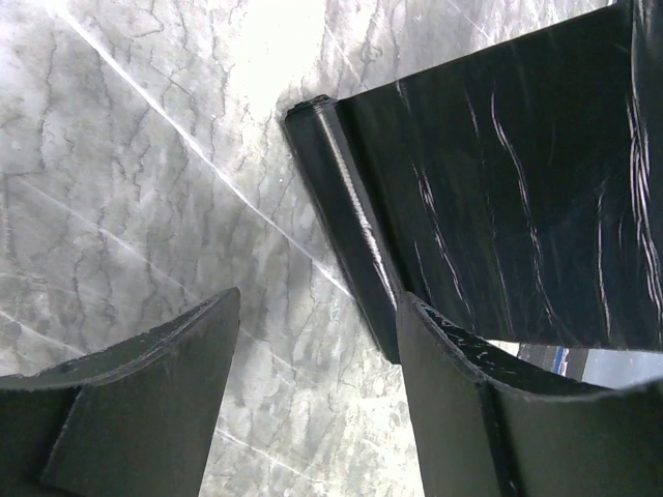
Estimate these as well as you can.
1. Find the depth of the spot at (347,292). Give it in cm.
18.7 centimeters
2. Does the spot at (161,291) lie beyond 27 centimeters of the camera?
no
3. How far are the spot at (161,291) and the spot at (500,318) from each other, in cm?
12.3 centimeters
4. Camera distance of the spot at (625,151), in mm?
106 millimeters
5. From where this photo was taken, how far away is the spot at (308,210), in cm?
16.9 centimeters
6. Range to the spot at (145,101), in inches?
5.0 inches
